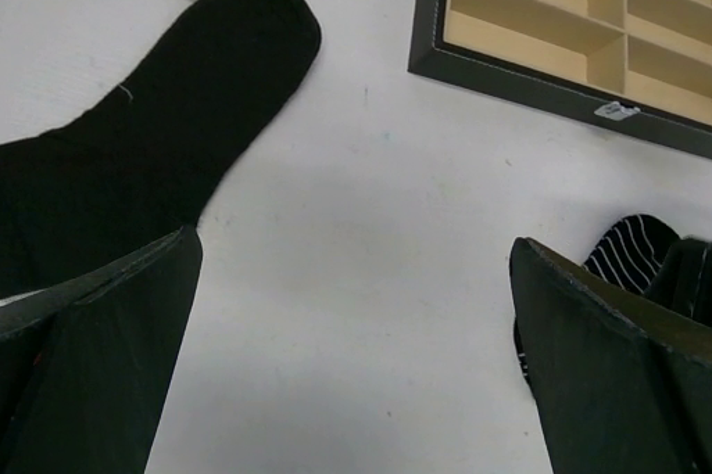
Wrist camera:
Question: How much further along its pointing direction must the tool tip go to reach the level of the sock at x=58, y=203?
Answer: About 10.3 cm

Question: How far left/right must the TCP travel to sit in line with the sock at x=58, y=203?
Answer: 17.6 cm to the left

